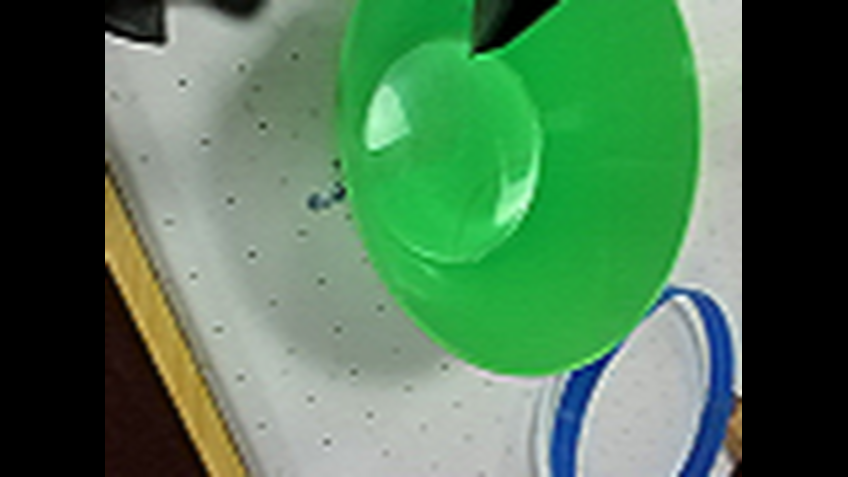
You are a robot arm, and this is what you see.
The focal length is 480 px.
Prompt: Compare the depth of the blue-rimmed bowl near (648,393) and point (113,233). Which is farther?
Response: The blue-rimmed bowl near (648,393) is the farther one.

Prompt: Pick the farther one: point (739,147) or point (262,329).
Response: The more distant is point (739,147).

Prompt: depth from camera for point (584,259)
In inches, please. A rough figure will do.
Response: Somewhere near 10 inches.

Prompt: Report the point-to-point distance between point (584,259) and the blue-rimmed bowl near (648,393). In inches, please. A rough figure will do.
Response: About 7 inches apart.

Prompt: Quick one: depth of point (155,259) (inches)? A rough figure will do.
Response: Roughly 7 inches.

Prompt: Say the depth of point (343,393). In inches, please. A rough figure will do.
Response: It's 9 inches away.

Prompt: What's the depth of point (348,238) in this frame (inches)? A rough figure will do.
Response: The depth is 9 inches.

